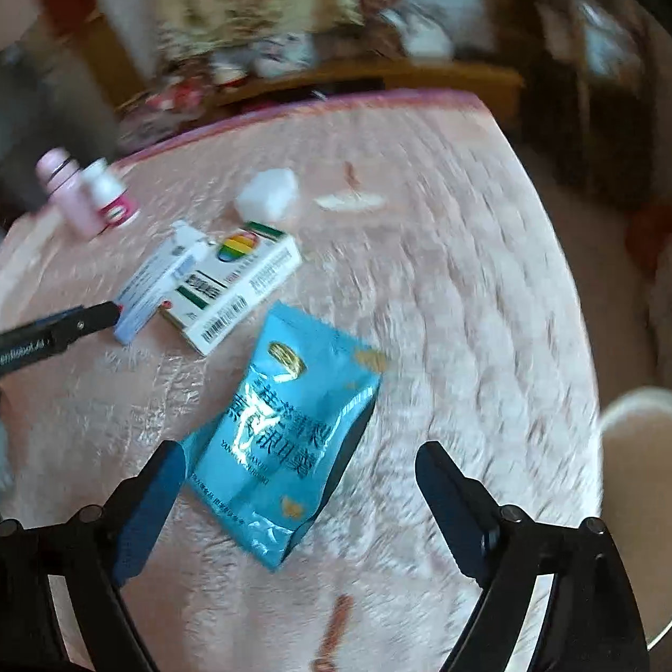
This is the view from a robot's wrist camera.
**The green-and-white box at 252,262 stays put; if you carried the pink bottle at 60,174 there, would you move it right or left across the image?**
Right

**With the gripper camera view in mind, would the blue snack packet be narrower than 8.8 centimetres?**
Yes

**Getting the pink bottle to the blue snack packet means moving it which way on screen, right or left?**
Right

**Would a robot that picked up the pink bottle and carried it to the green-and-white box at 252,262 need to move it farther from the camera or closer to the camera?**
Closer

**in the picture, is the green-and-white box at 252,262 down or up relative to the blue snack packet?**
Up

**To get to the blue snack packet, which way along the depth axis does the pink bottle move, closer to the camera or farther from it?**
Closer

